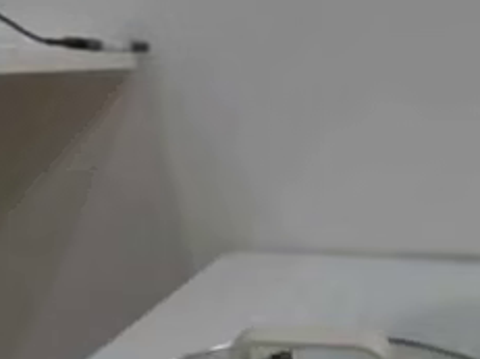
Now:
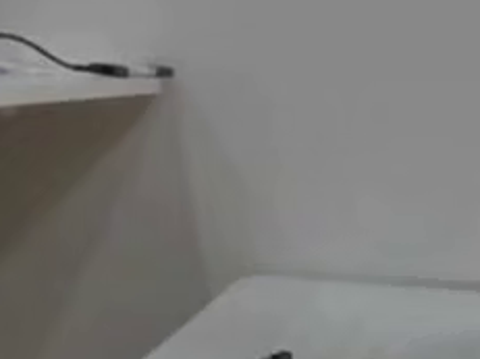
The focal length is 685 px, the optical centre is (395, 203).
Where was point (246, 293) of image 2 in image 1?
[228, 269]
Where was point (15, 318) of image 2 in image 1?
out of view
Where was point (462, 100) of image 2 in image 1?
[442, 68]
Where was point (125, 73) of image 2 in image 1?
[99, 47]
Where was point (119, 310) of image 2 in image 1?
[101, 291]
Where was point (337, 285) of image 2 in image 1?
[321, 259]
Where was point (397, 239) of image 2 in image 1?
[381, 212]
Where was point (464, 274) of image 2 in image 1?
[449, 246]
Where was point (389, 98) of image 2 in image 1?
[369, 68]
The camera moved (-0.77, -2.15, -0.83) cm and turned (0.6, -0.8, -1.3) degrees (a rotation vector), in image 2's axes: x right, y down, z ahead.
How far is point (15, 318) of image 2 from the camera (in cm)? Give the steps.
Match in image 1: out of view, so can't triangulate
Depth: about 80.1 cm
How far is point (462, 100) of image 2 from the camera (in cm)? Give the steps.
Match in image 1: (442, 68)
Lens distortion: small
Without the rotation = (442, 68) rotated by (-0.6, 0.8, 1.3) degrees = (454, 77)
Parallax in y = 77 - 100 = -23 px
Pixels from centre = 77 - 203 = -126 px
Depth = (focal length * move down - pixels from centre * move ahead) / parallax = (685 * (-2.15) - (-126) * (-0.83)) / (-23) = (-1472.75 - 104.58) / (-23) = -1577.33 / (-23) = 68.6 cm
